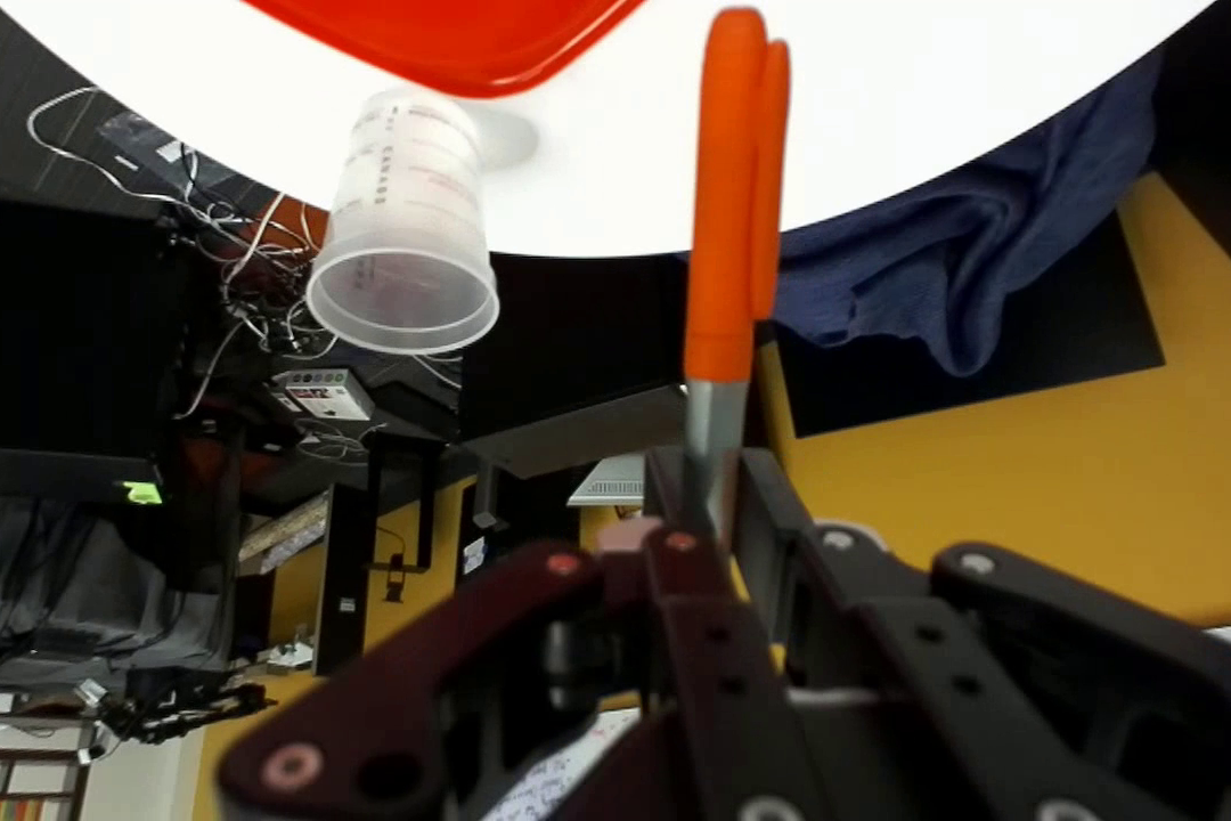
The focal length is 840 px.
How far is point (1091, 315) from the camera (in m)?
1.26
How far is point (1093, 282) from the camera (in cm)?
127.0
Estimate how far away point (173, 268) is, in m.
1.61
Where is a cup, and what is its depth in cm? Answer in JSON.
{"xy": [407, 217], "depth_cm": 37.0}
